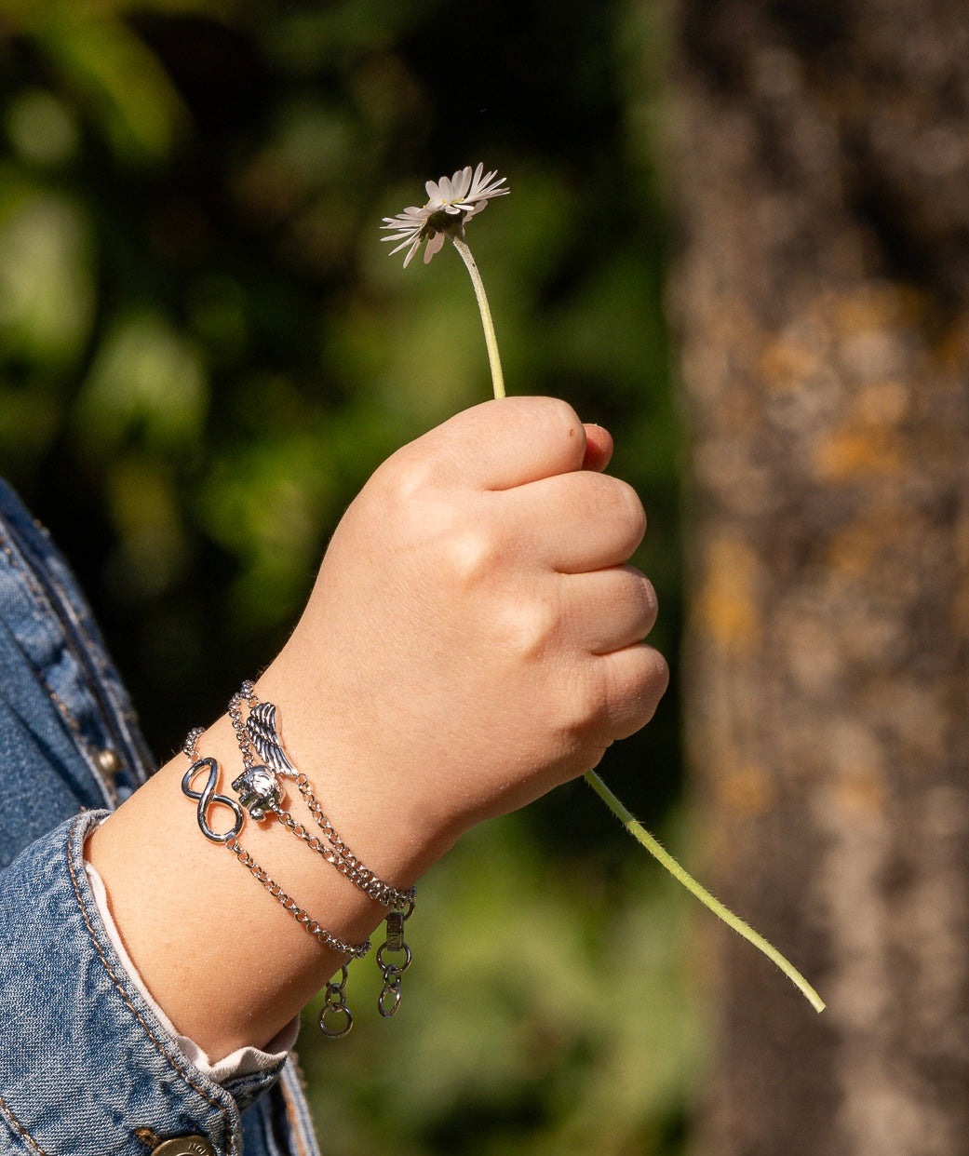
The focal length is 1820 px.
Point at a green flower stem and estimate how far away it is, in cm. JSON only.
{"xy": [590, 777], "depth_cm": 32.0}
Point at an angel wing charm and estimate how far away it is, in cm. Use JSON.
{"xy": [268, 740], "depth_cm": 31.2}
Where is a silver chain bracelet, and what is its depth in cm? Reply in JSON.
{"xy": [334, 851], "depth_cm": 30.7}
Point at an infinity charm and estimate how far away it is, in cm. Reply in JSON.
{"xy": [210, 800], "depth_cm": 31.0}
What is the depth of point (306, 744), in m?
0.31
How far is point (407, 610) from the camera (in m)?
0.31
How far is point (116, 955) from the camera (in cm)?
31.0
